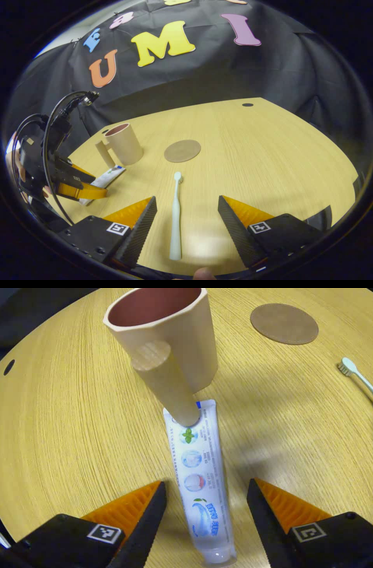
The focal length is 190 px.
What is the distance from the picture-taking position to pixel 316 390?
149mm

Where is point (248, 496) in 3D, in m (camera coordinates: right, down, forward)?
(0.046, 0.061, 0.132)

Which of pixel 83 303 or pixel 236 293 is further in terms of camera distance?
pixel 83 303

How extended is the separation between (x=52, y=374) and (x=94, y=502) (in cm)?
22.3

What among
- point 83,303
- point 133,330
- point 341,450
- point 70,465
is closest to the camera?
point 133,330

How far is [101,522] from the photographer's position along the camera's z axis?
90mm

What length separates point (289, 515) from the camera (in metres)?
0.09

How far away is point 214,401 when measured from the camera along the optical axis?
6.17 inches

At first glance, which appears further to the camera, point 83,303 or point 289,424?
point 83,303

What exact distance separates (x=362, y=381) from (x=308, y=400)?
2.97 inches

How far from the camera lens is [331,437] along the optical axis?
0.442ft

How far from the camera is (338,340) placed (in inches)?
6.16

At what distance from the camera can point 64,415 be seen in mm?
199

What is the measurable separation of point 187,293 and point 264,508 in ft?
0.58

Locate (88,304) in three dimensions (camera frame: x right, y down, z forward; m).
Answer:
(-0.230, -0.295, 0.289)

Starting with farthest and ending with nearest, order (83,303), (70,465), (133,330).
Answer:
(83,303), (70,465), (133,330)

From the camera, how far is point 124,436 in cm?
17.5

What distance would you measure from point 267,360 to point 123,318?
0.473 ft

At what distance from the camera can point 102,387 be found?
19.8 cm

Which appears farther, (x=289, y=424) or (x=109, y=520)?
(x=289, y=424)

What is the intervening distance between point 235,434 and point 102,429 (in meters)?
0.13

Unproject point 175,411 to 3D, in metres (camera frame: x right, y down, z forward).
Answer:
(-0.007, -0.012, 0.122)

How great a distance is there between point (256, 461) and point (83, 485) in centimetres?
17.2
